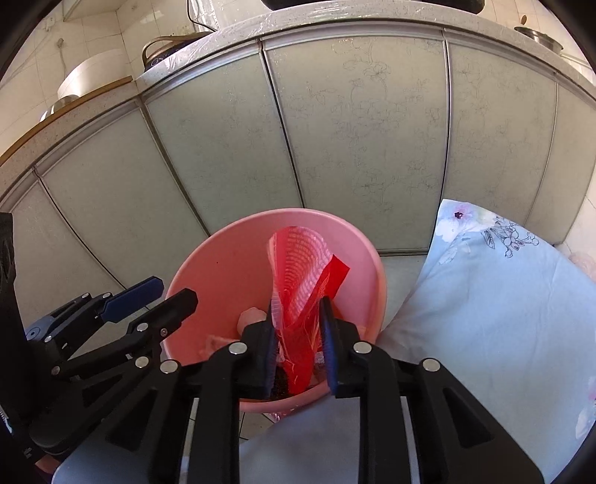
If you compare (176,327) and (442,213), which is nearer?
(176,327)

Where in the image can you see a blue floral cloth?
(502, 298)

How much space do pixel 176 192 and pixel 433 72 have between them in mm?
771

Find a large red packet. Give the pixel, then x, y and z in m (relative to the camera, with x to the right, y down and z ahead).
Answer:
(301, 268), at (0.002, 0.013, 0.133)

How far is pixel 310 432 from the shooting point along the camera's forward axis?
0.12 m

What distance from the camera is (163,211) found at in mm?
594

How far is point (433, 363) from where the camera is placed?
6.5cm

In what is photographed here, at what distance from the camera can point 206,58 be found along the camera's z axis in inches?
14.25

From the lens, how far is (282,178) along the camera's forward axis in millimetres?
598

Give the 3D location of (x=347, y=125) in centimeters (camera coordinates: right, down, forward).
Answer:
(11.0, -27.2, 46.1)

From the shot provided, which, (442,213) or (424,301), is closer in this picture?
(424,301)

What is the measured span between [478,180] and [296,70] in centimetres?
54.0

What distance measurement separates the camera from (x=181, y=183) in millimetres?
651

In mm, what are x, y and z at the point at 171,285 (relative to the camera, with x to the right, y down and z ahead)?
(-143, 44, 228)

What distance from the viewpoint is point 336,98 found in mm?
417

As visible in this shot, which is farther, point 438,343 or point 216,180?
point 216,180

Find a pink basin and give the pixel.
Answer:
(209,268)

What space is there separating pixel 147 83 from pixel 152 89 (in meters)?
0.03

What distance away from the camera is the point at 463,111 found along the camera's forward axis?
0.35m

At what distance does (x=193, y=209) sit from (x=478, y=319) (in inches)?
31.47
